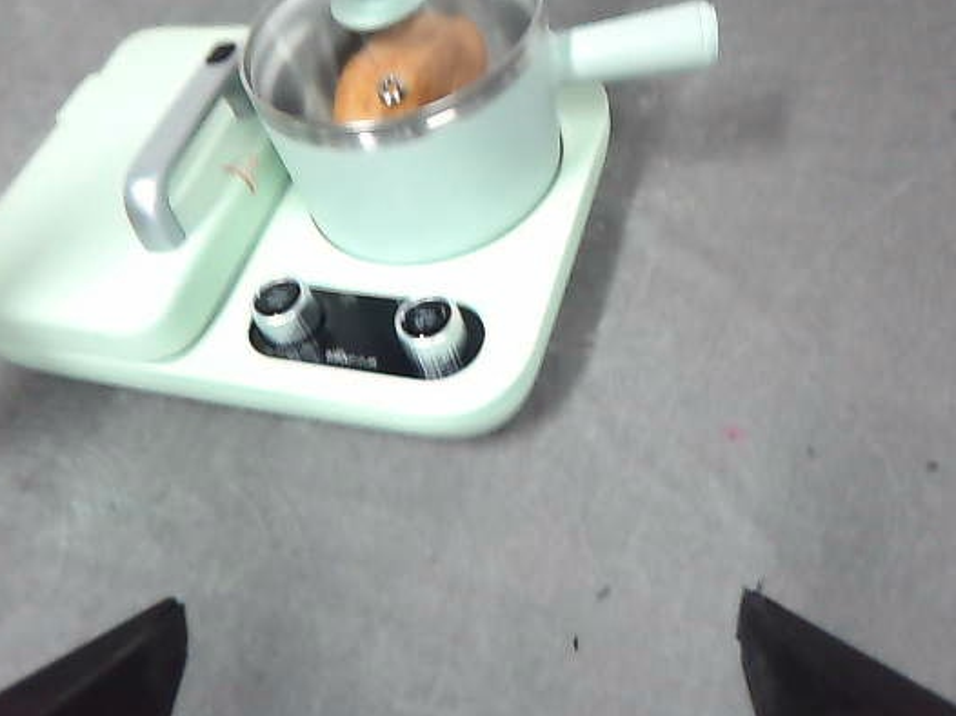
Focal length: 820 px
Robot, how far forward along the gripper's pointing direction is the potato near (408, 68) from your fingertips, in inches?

About 13.1 inches.

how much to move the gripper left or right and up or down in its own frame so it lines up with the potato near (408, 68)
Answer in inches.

Shift 1.0 inches to the left and 3.5 inches up.

